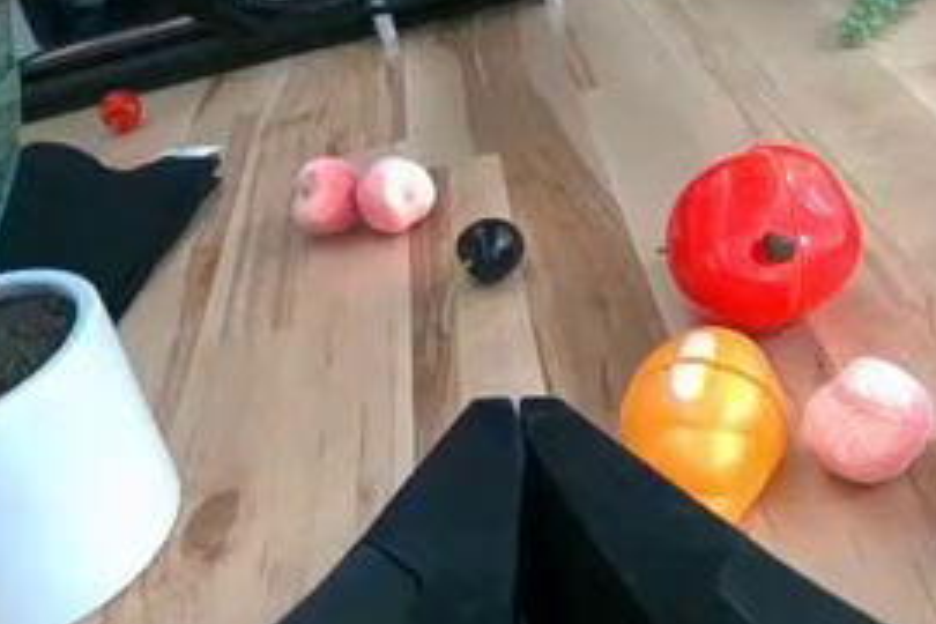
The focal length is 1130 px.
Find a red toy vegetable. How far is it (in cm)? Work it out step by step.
Location: (764, 227)
Edge pixels: (677, 281), (847, 196)
Size in pixels = sqrt((847 - 677)^2 + (281 - 196)^2) = 190 px
Physical size: about 5.9 cm
Distance = focal length * physical size / size in pixels = 1130 * 5.9 / 190 = 35.1 cm
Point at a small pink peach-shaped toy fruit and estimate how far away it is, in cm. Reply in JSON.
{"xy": [393, 185], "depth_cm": 48.0}
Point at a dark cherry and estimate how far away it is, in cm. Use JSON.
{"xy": [487, 247], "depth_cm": 42.9}
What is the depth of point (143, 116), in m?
0.716
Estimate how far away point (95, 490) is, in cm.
32.4
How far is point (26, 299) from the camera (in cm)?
35.6
